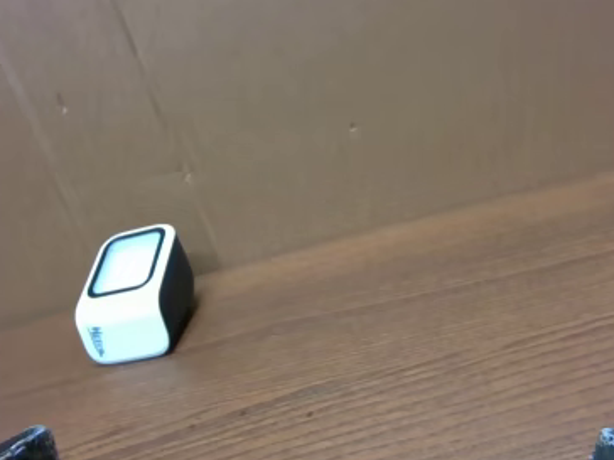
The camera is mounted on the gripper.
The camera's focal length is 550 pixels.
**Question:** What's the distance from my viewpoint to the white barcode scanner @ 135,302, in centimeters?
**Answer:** 49.8 centimeters

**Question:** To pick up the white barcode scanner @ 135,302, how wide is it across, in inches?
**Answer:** 4.5 inches

